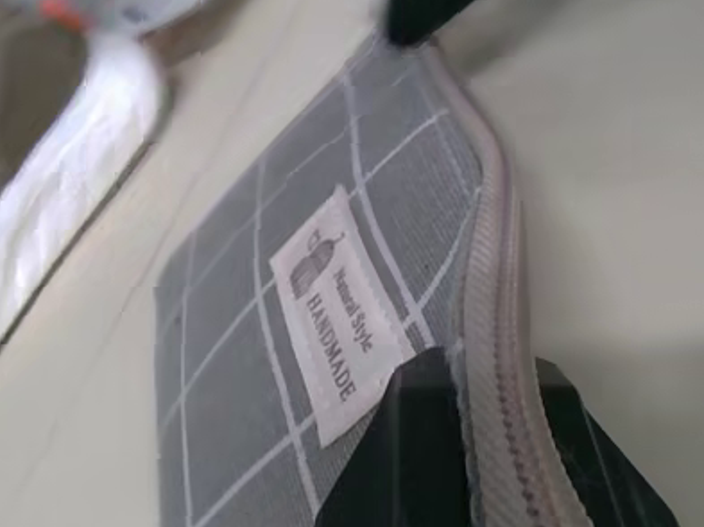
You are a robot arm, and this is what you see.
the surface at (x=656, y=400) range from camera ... 10.7 cm
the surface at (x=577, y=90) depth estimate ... 15.8 cm
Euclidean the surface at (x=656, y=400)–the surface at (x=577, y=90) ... 7.9 cm
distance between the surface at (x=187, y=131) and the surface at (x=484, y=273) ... 27.3 cm
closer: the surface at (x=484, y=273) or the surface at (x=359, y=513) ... the surface at (x=359, y=513)
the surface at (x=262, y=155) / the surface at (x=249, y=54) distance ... 11.2 cm
